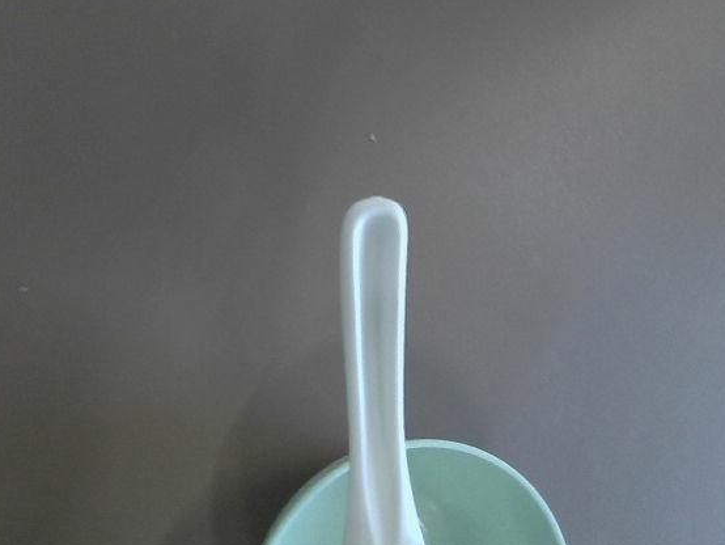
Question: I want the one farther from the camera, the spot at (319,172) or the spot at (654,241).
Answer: The spot at (654,241)

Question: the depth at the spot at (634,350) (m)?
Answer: 0.365 metres

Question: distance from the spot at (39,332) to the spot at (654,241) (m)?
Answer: 0.343 metres

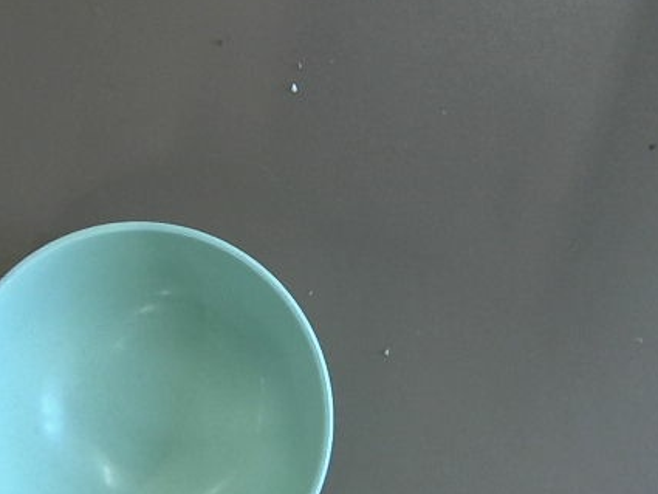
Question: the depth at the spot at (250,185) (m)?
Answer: 0.301 metres

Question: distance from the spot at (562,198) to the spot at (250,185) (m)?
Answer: 0.129 metres

